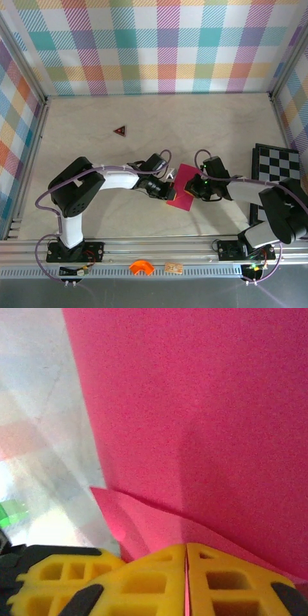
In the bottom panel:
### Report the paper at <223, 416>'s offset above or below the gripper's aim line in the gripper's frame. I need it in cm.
up by 5.4

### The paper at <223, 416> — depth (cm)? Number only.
6.6

